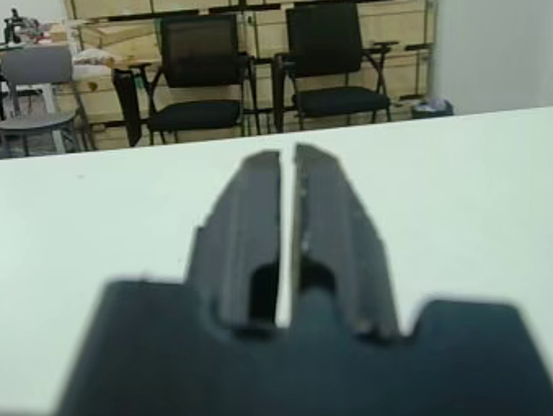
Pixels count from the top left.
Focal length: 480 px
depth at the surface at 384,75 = 2.85 m
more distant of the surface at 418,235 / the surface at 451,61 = the surface at 451,61
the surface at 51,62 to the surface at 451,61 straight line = 2.20 m
